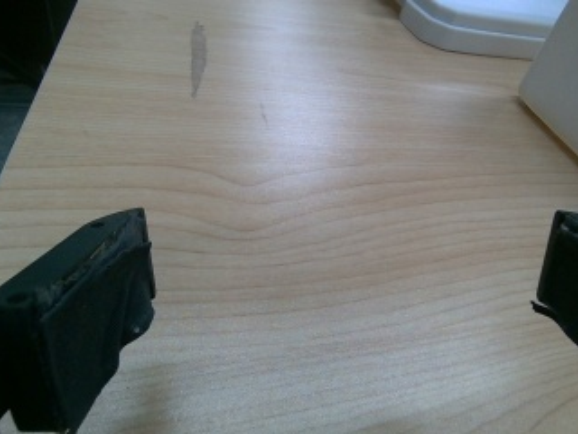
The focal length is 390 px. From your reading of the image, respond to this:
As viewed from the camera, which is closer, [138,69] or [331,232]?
[331,232]

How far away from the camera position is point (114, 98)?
8.27 inches

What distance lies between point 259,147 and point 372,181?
61mm

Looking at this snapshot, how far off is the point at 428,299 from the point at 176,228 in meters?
0.10

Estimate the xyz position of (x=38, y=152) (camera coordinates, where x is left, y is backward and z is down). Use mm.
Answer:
(109, -174, -28)

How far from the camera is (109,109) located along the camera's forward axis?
203 millimetres

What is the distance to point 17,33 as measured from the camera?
39.31 inches

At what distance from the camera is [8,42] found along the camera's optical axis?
3.294 feet

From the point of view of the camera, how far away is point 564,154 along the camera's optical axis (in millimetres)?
251

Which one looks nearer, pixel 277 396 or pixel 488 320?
pixel 277 396

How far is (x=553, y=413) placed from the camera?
13.0cm

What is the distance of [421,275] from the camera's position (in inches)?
6.42

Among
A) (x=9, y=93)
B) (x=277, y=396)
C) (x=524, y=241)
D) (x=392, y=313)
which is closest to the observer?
(x=277, y=396)

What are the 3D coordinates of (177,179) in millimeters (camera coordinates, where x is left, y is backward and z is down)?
(49, -177, -17)

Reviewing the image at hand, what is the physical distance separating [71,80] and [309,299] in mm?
177

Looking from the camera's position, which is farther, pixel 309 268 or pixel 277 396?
pixel 309 268

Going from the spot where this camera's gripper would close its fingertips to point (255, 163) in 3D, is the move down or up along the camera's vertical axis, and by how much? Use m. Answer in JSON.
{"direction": "up", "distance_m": 0.034}

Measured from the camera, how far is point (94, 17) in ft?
0.88

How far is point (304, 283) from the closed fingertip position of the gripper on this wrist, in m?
0.04

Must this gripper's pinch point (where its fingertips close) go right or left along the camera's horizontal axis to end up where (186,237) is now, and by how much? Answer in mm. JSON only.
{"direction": "left", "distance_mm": 54}

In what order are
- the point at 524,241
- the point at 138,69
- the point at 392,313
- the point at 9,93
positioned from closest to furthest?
the point at 392,313 → the point at 524,241 → the point at 138,69 → the point at 9,93

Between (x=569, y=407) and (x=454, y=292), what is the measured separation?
5.4cm

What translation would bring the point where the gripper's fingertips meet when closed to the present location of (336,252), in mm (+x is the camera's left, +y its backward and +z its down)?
(-6, -51, 7)

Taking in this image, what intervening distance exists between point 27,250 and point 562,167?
0.944 feet

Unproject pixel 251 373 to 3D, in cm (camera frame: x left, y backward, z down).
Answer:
(1.2, -12.4, 4.9)

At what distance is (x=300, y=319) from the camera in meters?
0.14

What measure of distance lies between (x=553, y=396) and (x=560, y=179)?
0.489 feet
